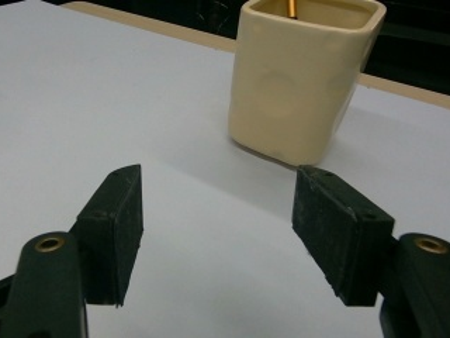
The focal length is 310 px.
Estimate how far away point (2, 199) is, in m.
0.22
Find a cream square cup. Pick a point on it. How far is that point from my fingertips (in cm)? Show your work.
Where the fingertips would meet: pixel (216, 186), depth ≈ 11.2 cm
Cream square cup: pixel (301, 58), depth ≈ 18.7 cm
Ahead = object depth − fingertip depth = 18.7 − 11.2 = 7.5 cm
Right of the fingertips ≈ 5.9 cm
Down from the fingertips ≈ -7.4 cm
Distance = √(ahead² + right² + down²) = √(7.5² + 5.9² + (-7.4)²) = 12.1 cm
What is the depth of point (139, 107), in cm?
31.0
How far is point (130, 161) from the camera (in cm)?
25.0
